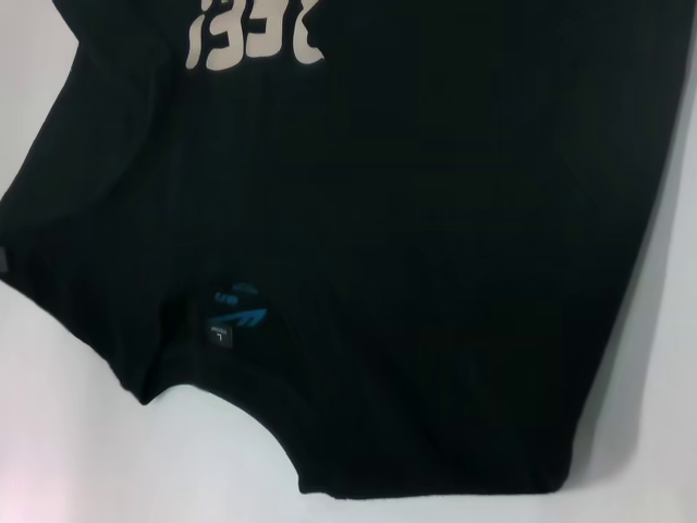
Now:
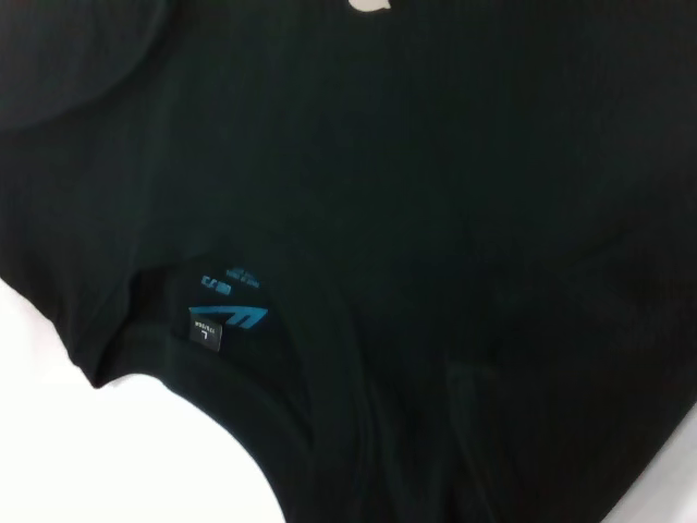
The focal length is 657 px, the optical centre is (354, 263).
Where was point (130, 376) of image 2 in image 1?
[170, 389]
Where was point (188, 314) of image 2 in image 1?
[206, 323]
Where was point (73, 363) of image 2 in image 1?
[125, 389]
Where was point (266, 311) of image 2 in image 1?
[265, 310]
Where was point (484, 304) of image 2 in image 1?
[415, 263]
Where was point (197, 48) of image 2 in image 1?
[194, 119]
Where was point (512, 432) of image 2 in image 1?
[446, 354]
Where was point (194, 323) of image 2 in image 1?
[210, 328]
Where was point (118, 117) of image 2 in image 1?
[141, 185]
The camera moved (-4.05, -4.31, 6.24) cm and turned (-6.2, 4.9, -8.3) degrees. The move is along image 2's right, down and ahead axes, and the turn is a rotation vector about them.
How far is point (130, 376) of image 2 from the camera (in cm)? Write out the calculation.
Match in image 1: (170, 389)
Lens distortion: small
Without the rotation = (170, 389) rotated by (6.2, -4.9, 8.3) degrees = (99, 287)
Parallax in y = 287 − 376 = -89 px
Pixels from centre = 287 − 263 = 24 px
Depth = (focal length × move down − pixels from centre × move ahead) ÷ parallax = (657 × (-4.31) − 24 × 6.24) ÷ (-89) = (-2831.67 − 149.76) ÷ (-89) = -2981.43 ÷ (-89) = 33.5 cm
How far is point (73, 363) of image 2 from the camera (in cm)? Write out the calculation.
Match in image 1: (125, 389)
Lens distortion: small
Without the rotation = (125, 389) rotated by (6.2, -4.9, 8.3) degrees = (52, 281)
Parallax in y = 281 − 363 = -82 px
Pixels from centre = 281 − 263 = 18 px
Depth = (focal length × move down − pixels from centre × move ahead) ÷ parallax = (657 × (-4.31) − 18 × 6.24) ÷ (-82) = (-2831.67 − 112.32) ÷ (-82) = -2943.99 ÷ (-82) = 35.9 cm
